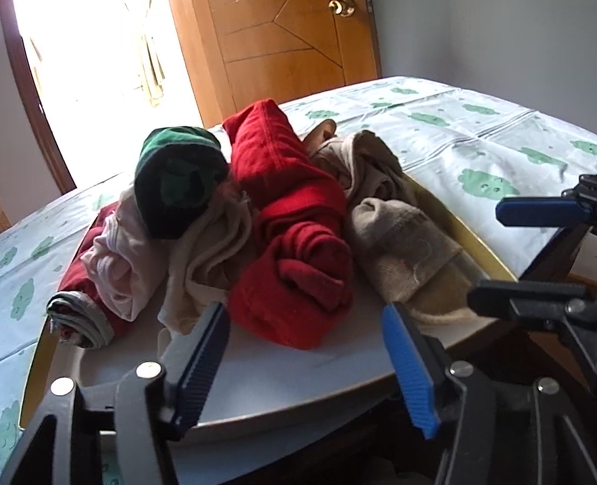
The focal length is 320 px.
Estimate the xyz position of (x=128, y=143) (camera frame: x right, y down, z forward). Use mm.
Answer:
(-1474, -840, 2325)

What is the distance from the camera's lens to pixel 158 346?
17.7 centimetres

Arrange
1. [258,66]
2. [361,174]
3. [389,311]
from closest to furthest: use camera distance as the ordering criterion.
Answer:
[389,311]
[361,174]
[258,66]

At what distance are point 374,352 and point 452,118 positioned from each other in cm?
40.2

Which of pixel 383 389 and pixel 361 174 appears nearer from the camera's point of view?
pixel 383 389

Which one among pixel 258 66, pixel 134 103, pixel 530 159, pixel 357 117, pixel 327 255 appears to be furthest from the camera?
pixel 134 103

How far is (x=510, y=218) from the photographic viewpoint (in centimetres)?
16.4

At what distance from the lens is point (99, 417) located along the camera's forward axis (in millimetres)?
60

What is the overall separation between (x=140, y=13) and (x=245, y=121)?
278.4 centimetres

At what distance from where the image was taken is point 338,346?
16.9 centimetres

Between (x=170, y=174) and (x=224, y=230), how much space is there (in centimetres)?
5.5

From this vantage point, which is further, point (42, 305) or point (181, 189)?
point (42, 305)

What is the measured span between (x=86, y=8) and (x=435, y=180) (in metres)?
2.801

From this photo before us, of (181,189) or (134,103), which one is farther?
(134,103)

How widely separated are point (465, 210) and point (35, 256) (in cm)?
52.6

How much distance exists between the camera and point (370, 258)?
0.179 metres

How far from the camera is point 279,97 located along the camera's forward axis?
1.182 metres

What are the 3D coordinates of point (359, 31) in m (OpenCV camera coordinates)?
(0.196, -0.682, 0.833)

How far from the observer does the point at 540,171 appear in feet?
0.847

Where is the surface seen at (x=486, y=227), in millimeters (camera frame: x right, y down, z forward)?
(147, -10, 214)

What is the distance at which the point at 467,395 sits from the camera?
2.48 inches

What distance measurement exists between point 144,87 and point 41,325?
268.3 centimetres

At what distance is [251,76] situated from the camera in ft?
3.891
